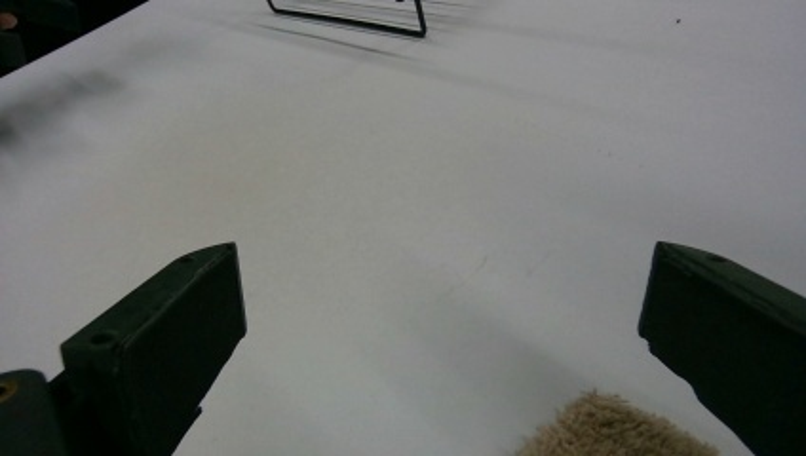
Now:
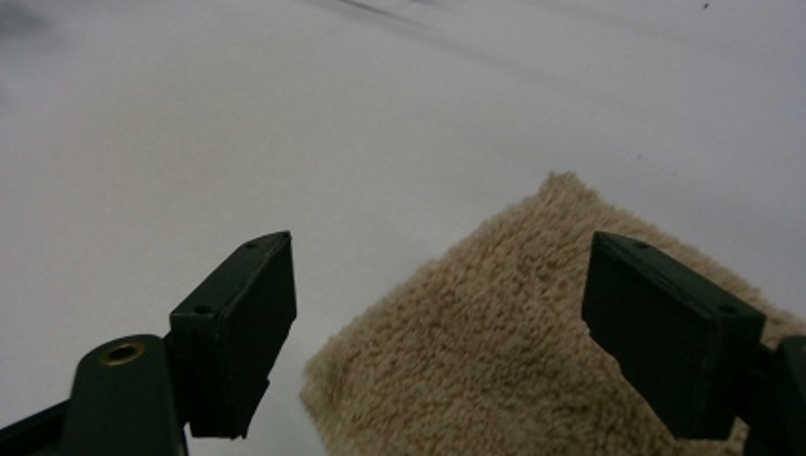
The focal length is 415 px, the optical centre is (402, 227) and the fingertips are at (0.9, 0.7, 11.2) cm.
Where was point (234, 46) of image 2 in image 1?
[263, 92]
